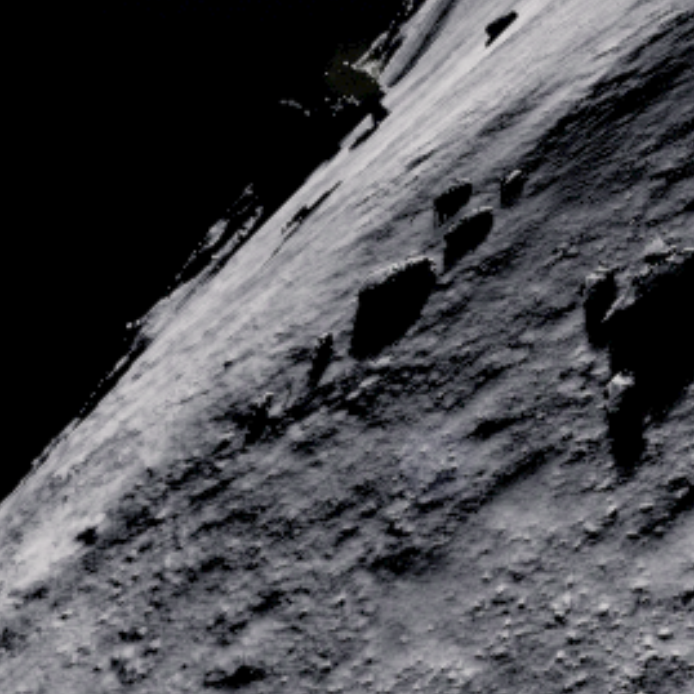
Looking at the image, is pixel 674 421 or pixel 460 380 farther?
pixel 460 380

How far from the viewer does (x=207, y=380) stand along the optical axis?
71.4ft

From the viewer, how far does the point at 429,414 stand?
12.0m

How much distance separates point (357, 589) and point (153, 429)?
13.2 metres

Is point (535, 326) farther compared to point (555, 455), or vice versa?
point (535, 326)

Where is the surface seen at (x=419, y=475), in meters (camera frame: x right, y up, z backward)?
(0.97, -1.60, -11.00)

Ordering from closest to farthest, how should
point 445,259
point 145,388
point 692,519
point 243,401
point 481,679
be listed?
point 692,519 < point 481,679 < point 445,259 < point 243,401 < point 145,388

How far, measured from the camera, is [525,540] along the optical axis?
8759mm

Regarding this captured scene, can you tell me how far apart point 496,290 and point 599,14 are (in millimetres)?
10893

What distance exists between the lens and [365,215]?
21933 millimetres

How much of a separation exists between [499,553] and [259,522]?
17.2ft

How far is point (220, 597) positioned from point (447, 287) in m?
6.20

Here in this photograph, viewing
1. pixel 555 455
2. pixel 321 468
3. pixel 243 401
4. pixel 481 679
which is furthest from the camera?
pixel 243 401

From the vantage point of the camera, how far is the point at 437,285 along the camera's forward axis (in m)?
15.0

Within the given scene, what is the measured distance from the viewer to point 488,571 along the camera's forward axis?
8821 mm

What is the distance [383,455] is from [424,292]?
413 centimetres

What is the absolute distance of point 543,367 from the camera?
1074 cm

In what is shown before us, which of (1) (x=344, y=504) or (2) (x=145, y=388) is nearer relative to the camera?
(1) (x=344, y=504)

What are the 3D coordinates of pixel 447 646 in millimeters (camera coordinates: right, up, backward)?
(1015, -2860, -8496)

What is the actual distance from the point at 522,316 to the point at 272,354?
26.8 feet

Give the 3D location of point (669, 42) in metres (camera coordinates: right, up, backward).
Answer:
(6.24, 5.89, -14.98)

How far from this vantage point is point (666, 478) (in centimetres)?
796

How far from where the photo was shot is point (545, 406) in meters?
10.1
